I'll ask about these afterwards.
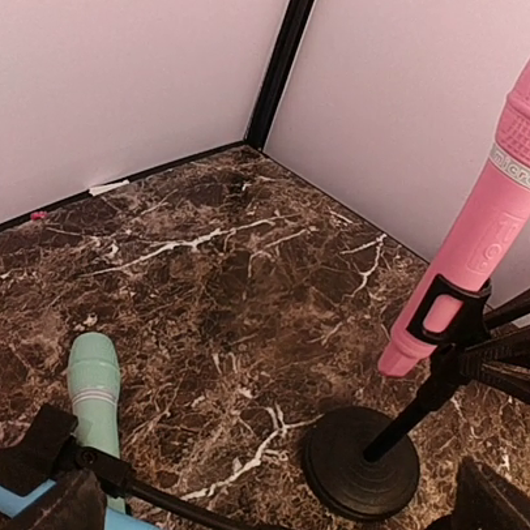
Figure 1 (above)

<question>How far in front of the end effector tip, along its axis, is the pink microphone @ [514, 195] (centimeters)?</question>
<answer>About 13.4 cm.</answer>
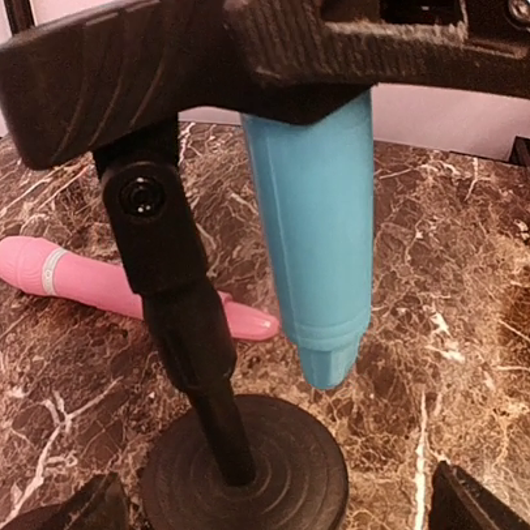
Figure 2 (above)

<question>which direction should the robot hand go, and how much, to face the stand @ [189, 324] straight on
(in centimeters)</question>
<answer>Left: 2.3 cm; up: 2.5 cm.</answer>
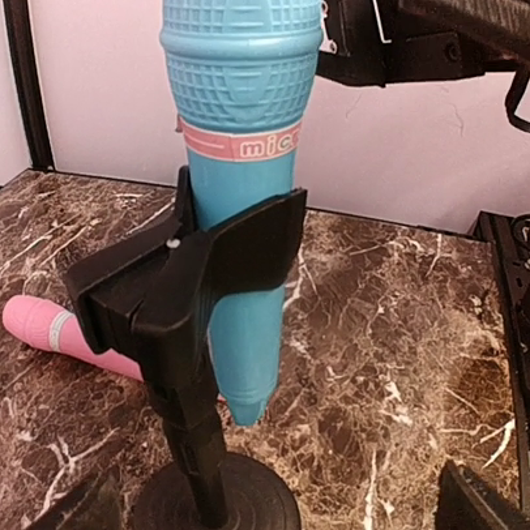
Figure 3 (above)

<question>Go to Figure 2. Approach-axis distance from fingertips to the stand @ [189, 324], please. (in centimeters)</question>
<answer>About 3.6 cm.</answer>
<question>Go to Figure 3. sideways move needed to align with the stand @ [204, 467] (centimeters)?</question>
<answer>Left: 3.0 cm.</answer>
